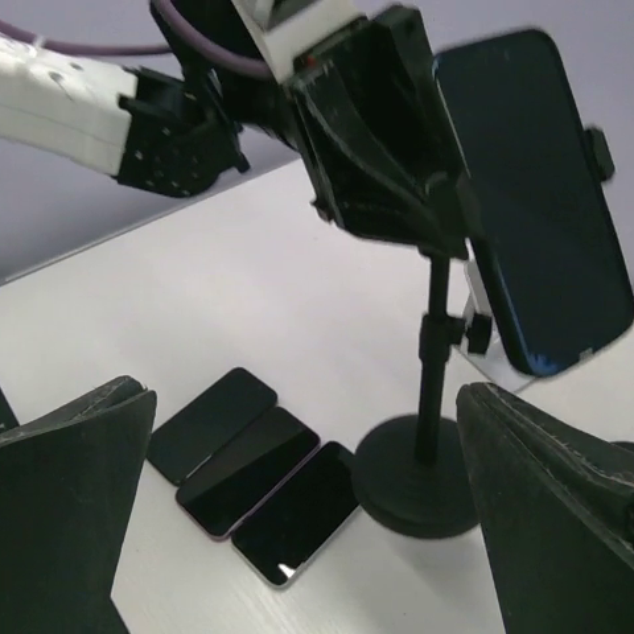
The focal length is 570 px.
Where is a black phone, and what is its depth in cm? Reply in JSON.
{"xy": [550, 260], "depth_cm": 25.3}
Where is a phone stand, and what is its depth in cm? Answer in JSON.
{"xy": [410, 465], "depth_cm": 43.3}
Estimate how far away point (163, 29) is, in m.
0.327
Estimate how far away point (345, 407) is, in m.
0.628
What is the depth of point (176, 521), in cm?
54.0
